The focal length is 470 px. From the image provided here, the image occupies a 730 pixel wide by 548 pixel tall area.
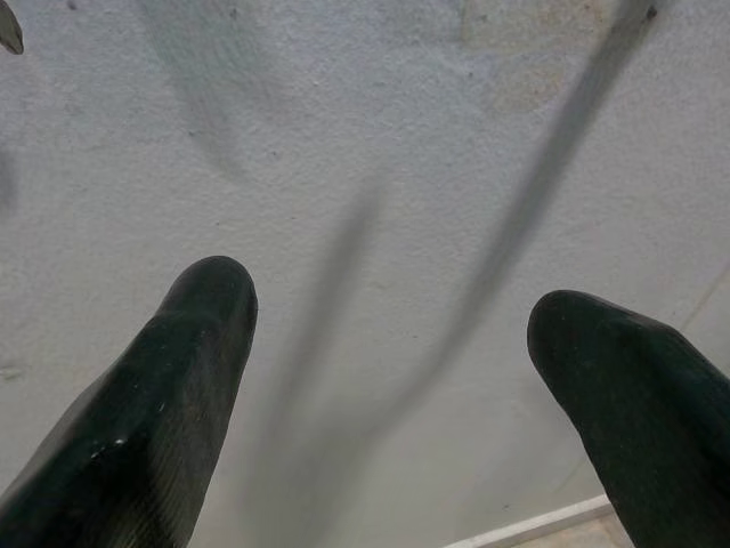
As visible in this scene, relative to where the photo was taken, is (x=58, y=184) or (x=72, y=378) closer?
(x=58, y=184)

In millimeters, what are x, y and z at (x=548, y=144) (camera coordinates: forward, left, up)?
(210, -82, 59)

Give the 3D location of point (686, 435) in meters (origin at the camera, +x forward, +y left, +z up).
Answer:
(0.061, -0.042, -0.021)

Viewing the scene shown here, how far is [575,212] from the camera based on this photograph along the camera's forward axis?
0.244 m

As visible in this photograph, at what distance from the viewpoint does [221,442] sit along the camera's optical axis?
85 mm

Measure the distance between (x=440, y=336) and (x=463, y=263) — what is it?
62mm

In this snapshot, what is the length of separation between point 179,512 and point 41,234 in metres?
0.154

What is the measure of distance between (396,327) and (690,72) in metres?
0.188

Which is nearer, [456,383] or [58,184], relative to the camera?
[58,184]

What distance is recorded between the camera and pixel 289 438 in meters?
0.329

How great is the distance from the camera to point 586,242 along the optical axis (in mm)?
264

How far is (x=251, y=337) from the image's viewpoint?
0.102m

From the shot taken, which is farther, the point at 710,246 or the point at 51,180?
the point at 710,246

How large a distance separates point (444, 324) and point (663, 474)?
8.65 inches

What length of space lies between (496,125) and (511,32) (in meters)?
0.037

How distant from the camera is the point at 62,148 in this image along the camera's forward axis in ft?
0.512

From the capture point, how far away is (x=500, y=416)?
0.397 meters

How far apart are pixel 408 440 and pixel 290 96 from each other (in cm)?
30.2

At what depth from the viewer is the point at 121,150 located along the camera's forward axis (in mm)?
162

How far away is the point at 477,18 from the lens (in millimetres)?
165

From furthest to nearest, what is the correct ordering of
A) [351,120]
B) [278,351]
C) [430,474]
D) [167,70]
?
1. [430,474]
2. [278,351]
3. [351,120]
4. [167,70]

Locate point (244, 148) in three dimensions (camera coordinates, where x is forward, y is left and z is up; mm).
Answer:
(175, 47, 47)

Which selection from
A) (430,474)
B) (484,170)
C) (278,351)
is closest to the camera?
(484,170)
